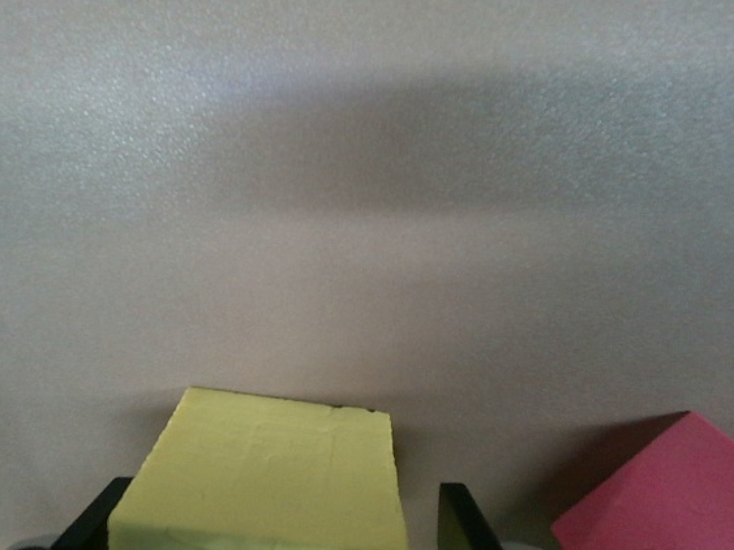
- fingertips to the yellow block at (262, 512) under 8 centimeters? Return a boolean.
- True
